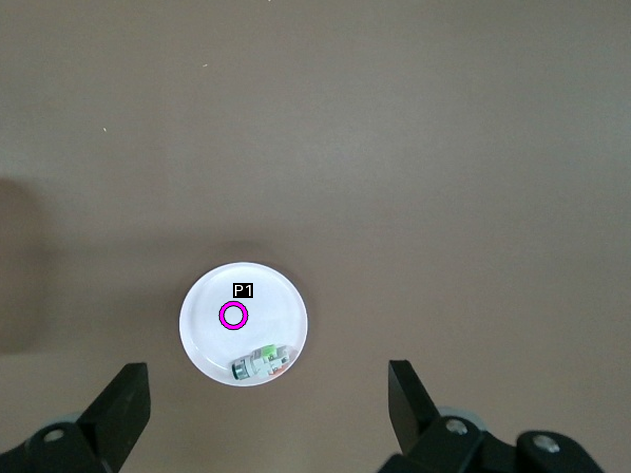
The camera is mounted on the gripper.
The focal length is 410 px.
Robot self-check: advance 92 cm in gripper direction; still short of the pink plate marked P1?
no
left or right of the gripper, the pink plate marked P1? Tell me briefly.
Left.
